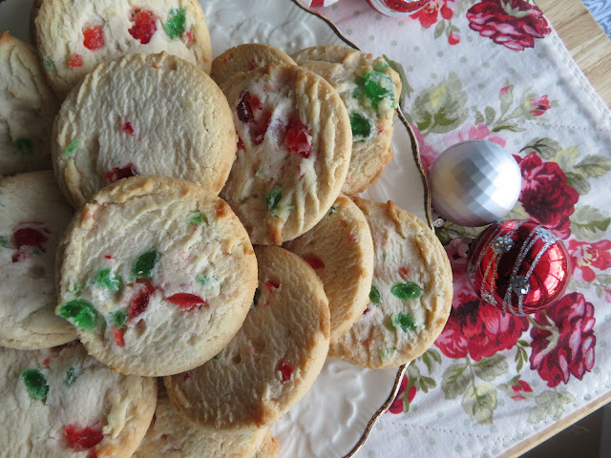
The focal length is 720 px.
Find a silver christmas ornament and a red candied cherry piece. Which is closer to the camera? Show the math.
Silver christmas ornament: at (474, 183), depth ~ 29.4 cm
Red candied cherry piece: at (187, 301), depth ~ 23.5 cm
Compare the depths: 23.5 < 29.4
Answer: red candied cherry piece
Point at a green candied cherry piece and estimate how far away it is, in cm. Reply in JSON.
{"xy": [79, 313], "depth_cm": 23.1}
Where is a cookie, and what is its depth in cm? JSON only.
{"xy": [155, 276], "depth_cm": 23.3}
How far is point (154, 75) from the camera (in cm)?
24.8
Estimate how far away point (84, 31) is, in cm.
25.9
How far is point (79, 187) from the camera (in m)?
0.247
